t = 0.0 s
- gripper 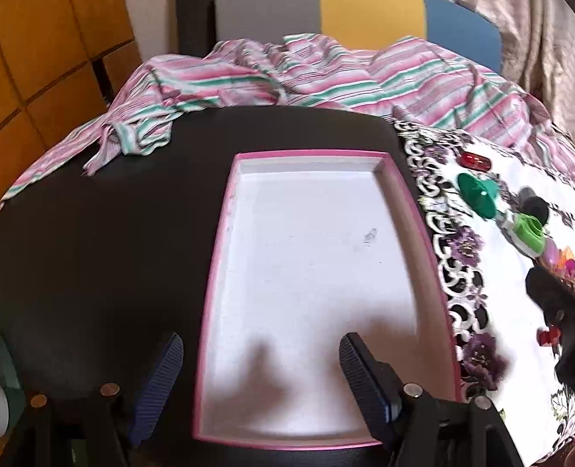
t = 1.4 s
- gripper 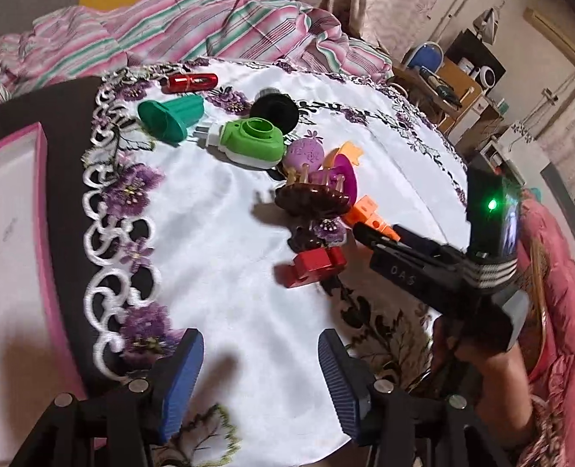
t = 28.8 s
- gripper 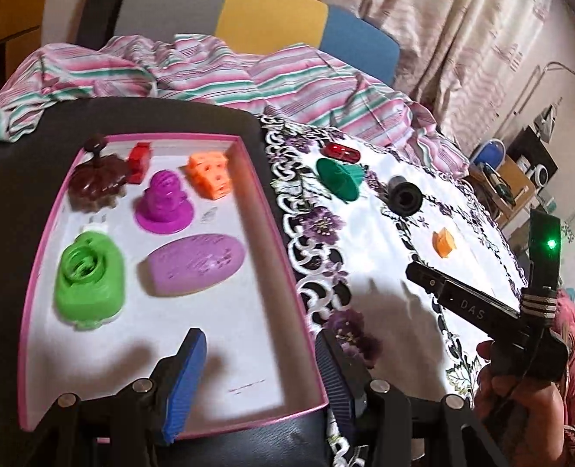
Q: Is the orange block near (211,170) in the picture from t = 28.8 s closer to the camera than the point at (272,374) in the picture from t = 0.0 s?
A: No
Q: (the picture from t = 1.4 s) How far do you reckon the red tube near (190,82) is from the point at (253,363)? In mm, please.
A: Roughly 343 millimetres
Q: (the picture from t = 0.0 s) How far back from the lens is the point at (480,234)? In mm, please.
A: Roughly 269 millimetres
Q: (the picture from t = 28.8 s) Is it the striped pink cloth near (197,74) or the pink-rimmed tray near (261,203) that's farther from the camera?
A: The striped pink cloth
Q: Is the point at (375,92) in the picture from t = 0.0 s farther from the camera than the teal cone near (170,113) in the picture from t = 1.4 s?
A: Yes
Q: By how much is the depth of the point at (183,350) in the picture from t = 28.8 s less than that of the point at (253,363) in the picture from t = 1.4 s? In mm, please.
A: 74 millimetres
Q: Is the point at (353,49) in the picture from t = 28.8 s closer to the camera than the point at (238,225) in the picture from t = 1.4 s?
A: No
